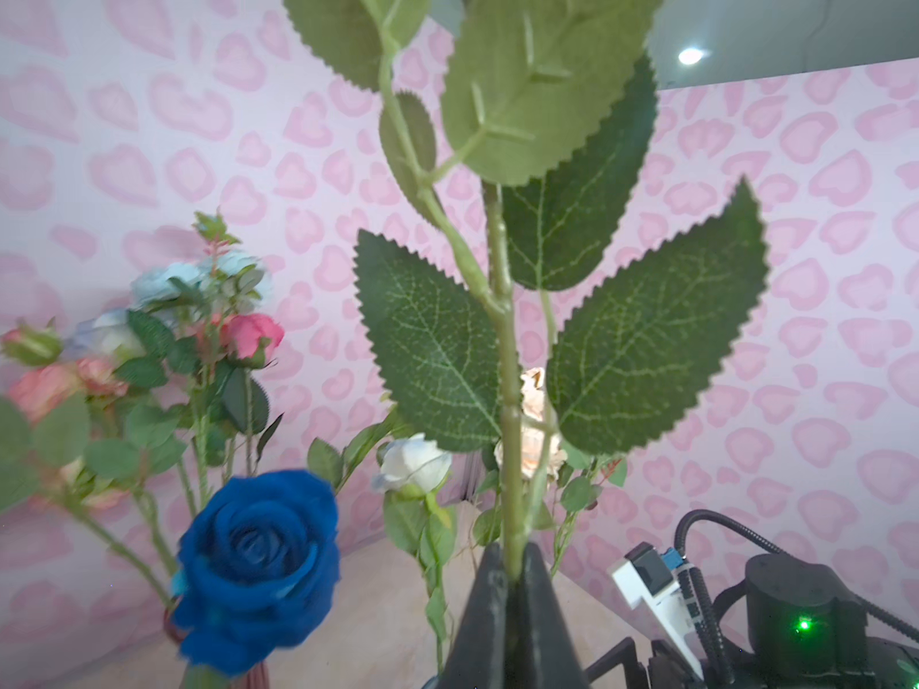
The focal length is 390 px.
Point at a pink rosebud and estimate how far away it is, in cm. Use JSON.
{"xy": [96, 369], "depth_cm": 33.1}
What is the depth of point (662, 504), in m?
0.747
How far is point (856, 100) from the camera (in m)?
0.568
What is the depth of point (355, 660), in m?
0.564
